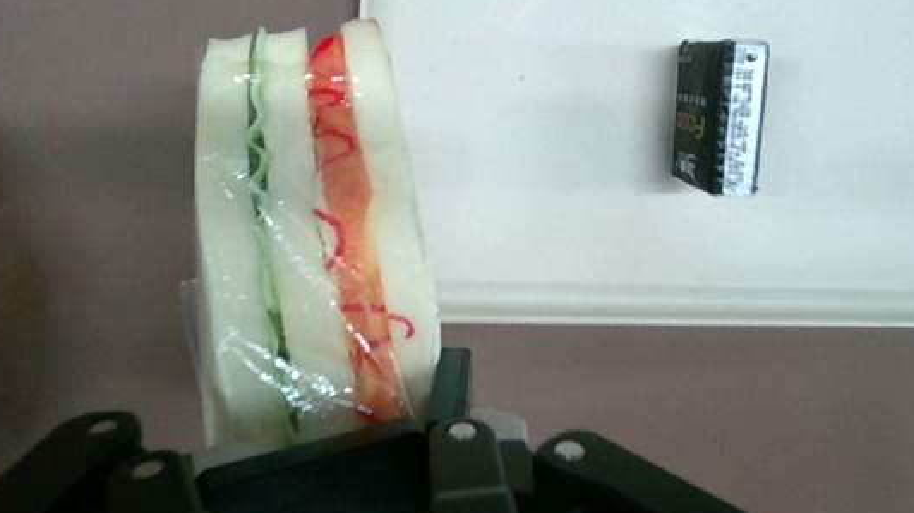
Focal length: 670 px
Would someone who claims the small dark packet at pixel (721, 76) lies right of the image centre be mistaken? no
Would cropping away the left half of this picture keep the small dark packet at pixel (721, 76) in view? yes
